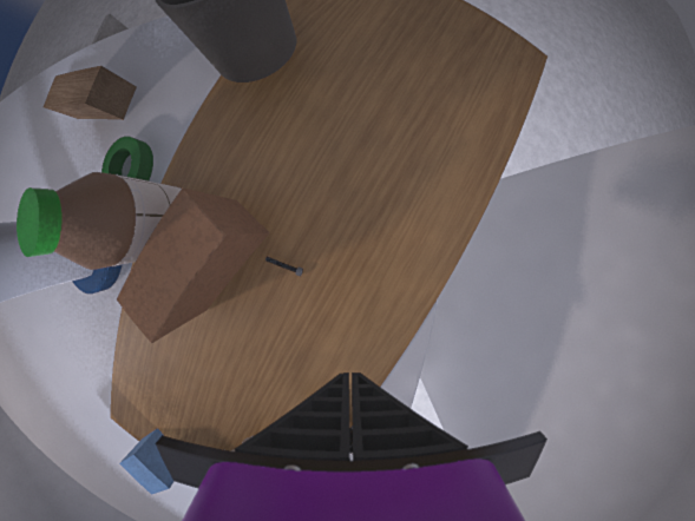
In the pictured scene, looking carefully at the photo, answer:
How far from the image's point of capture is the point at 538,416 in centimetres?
39.7

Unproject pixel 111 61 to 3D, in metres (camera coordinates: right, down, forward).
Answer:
(-0.271, -0.229, 0.181)

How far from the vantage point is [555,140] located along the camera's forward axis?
3.493 ft

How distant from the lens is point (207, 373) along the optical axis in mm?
213

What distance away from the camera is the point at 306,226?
0.650ft

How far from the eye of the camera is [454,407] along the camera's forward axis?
0.775 metres

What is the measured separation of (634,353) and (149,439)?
24.24 inches

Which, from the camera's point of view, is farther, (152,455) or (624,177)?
(624,177)

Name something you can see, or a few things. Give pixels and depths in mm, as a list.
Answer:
- mug [233, 25]: 114 mm
- box [188, 261]: 125 mm
- bottle [92, 218]: 91 mm
- block [148, 465]: 178 mm
- bolt [287, 266]: 196 mm

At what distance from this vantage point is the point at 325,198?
0.196 m

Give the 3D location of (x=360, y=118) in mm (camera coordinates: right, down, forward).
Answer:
(9, -105, 189)

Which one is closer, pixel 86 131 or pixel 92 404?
pixel 86 131

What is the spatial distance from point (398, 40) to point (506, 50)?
0.105m

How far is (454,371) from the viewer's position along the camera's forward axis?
84.6 centimetres

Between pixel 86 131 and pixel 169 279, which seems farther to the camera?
pixel 86 131

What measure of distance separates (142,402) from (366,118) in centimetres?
35.3

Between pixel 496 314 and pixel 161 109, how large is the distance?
2.590ft

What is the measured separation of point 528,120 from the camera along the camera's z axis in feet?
3.475
